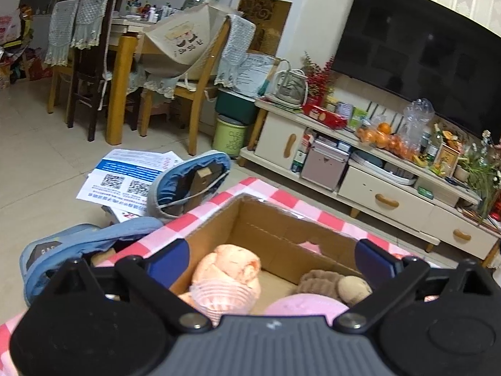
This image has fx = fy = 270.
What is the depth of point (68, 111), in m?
1.31
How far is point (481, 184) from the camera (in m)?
1.18
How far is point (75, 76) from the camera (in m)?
1.20
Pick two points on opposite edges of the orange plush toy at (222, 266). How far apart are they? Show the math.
Actual size ≈ 6.2 cm
Endpoints: (199, 261), (258, 274)
Size in pixels = √((258 − 199)² + (274 − 261)²) = 60 px
